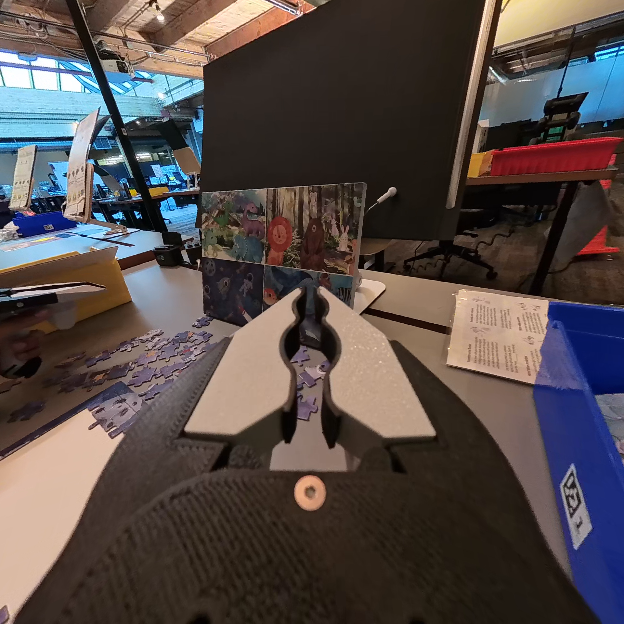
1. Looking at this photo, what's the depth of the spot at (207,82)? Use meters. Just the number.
0.477
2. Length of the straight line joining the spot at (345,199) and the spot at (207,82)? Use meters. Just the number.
0.396
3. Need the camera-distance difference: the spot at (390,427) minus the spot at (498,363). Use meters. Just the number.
-0.250
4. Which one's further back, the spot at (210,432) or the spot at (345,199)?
spot at (345,199)
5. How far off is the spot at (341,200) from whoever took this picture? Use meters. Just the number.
0.324
